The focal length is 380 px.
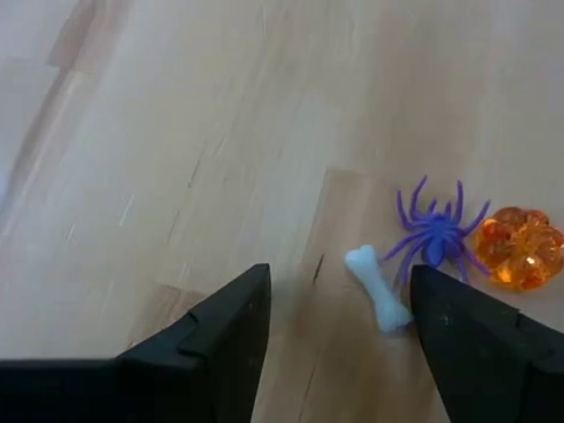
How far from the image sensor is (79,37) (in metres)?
0.146

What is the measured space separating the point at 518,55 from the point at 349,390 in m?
0.123

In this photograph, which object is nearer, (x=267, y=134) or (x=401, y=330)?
(x=401, y=330)

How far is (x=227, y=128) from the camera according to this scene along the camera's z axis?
0.128 m

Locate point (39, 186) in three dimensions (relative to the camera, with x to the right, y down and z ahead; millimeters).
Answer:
(-79, -8, 129)

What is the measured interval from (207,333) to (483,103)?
0.369ft

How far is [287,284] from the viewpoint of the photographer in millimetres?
111

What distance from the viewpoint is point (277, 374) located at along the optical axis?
0.343ft

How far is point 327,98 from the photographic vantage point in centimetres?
12.8

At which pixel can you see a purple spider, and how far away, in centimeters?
(436, 229), 11.0 centimeters

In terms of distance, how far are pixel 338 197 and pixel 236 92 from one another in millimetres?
52

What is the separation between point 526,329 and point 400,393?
0.046m

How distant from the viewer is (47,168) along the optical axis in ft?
0.428

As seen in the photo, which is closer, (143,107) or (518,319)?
(518,319)

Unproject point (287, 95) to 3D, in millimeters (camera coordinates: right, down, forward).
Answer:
(2, -39, 130)

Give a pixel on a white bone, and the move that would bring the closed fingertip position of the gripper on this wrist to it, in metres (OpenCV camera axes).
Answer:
(377, 288), offset (0.010, 0.002, -0.001)

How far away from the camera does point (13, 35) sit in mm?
149

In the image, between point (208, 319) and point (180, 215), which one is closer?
point (208, 319)

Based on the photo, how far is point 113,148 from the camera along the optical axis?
0.427 ft
